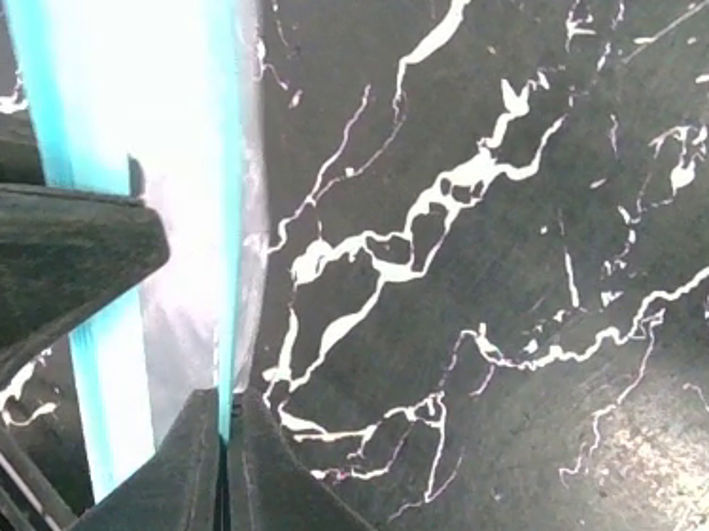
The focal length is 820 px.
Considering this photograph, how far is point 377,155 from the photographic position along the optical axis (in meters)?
0.308

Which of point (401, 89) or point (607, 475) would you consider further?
point (401, 89)

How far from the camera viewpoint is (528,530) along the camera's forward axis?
0.939 feet

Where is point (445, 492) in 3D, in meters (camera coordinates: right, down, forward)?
(0.032, 0.082, 0.299)

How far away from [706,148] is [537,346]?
78 millimetres

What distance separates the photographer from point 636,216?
26.8 centimetres

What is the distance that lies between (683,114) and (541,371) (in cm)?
9.0

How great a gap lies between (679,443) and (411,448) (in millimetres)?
89

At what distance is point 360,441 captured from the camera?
0.315m

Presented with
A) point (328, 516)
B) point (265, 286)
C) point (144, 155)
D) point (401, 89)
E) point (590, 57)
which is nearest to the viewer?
point (328, 516)

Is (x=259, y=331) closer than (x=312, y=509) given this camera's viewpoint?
No

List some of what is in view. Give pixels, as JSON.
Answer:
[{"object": "teal zipper", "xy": [86, 27]}]

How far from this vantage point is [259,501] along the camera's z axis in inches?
3.56

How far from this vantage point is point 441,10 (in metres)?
0.294

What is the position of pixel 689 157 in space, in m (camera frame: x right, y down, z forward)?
(0.098, -0.032, 0.261)

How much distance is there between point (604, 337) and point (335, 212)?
0.106 m

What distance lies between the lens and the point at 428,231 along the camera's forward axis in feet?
0.983

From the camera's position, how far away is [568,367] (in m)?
0.279
